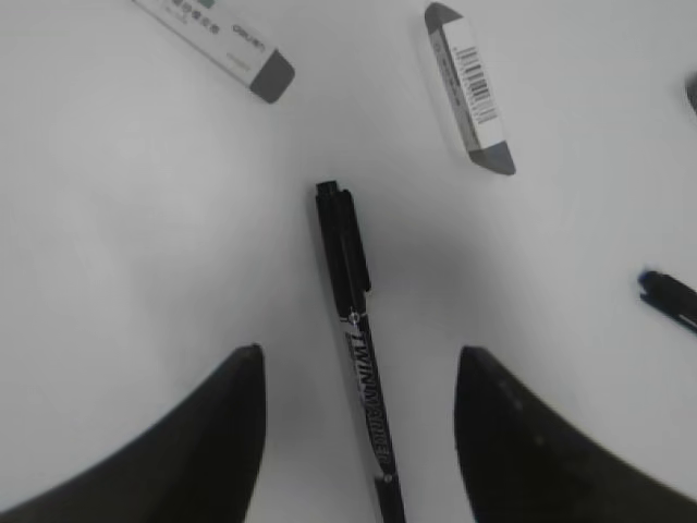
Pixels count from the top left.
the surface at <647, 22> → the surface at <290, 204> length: 15 cm.
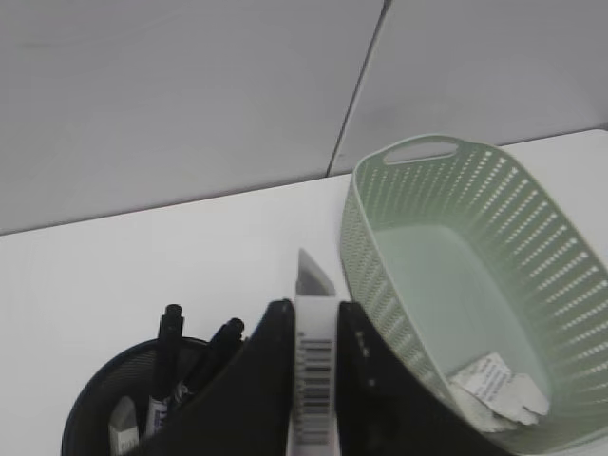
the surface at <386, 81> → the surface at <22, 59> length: 24 cm.
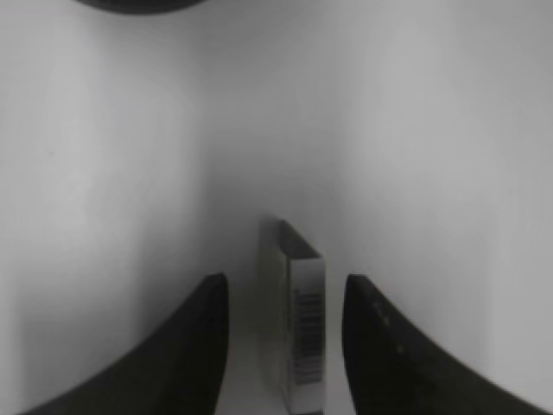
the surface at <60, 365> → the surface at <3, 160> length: 6 cm.
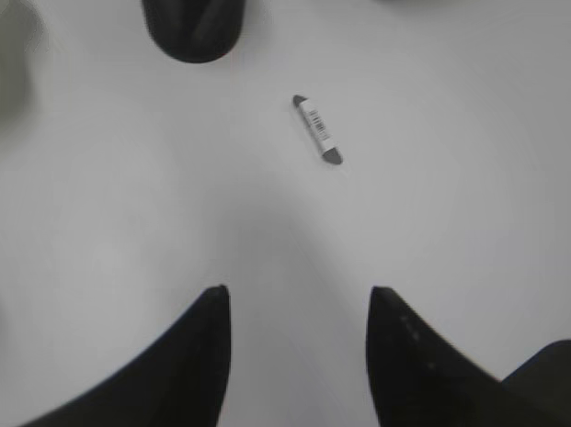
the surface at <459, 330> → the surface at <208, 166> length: 23 cm.
